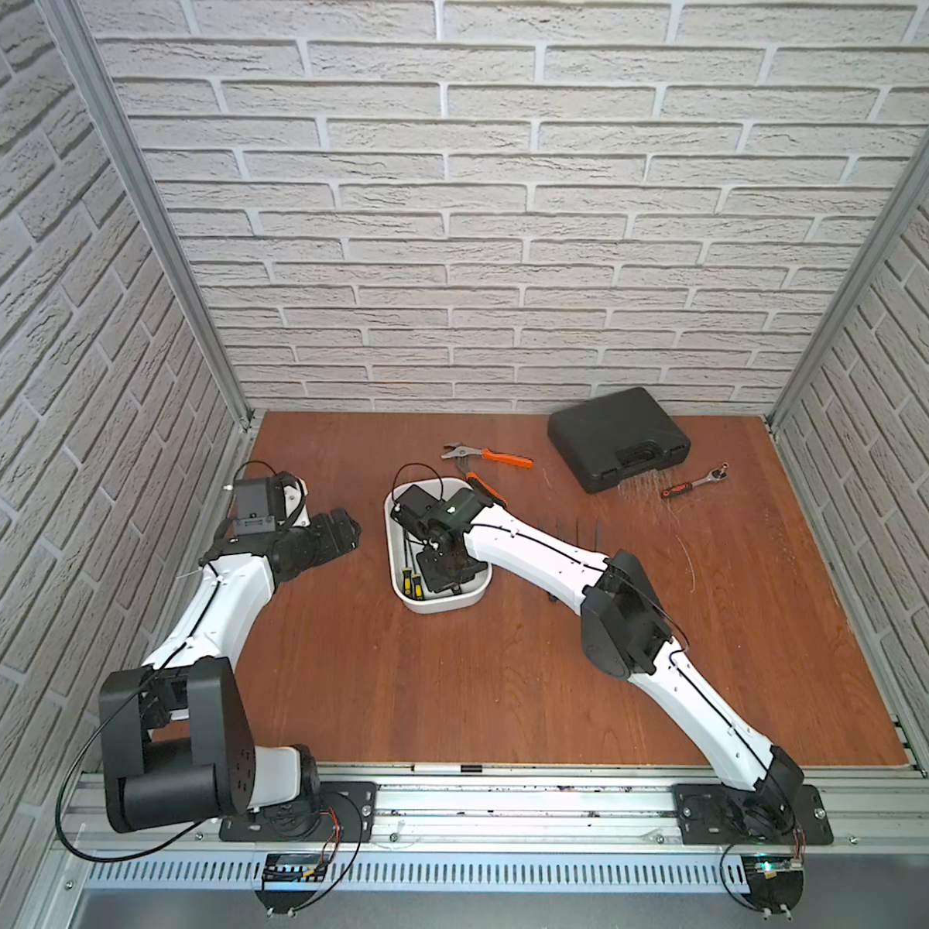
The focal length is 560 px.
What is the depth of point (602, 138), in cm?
83.6
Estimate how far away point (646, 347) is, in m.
1.137
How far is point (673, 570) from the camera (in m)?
0.992
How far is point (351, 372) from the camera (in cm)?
118.5
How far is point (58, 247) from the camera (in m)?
0.718
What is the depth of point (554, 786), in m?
0.786
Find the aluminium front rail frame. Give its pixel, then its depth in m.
(899, 854), 0.763 m
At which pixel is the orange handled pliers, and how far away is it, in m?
(461, 450), 1.161 m
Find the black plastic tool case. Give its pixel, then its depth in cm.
(636, 433), 114.8 cm
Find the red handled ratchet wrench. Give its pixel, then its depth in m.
(718, 474), 1.115 m
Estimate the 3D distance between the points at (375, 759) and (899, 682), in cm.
84.3
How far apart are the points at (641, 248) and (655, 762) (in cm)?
82.2
